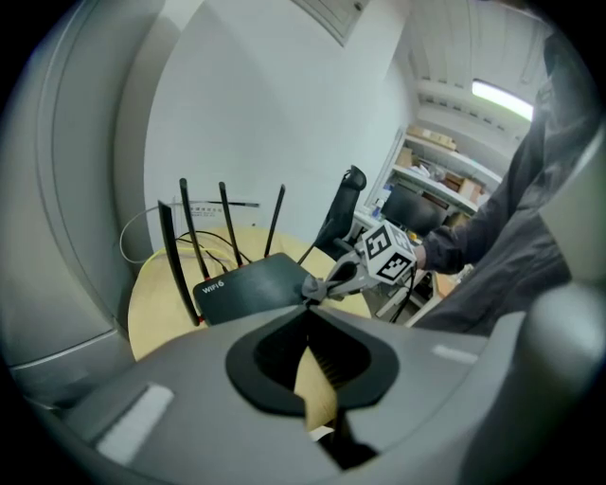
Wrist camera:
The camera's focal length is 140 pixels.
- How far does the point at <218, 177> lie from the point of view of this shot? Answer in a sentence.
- Measured from the camera, the point at <218, 177> is 40.5 centimetres away.
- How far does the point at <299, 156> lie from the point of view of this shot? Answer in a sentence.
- Measured from the camera, the point at <299, 156> is 57.0 centimetres away.
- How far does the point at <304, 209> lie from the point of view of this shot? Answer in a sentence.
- Measured from the camera, the point at <304, 209> is 77.6 centimetres away.
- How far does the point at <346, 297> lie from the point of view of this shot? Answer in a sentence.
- Measured from the camera, the point at <346, 297> is 39.0 centimetres away.
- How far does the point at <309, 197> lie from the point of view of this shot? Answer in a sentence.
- Measured from the camera, the point at <309, 197> is 75.1 centimetres away.
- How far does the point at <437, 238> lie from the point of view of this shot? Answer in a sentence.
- Measured from the camera, the point at <437, 238> is 23.0 centimetres away.
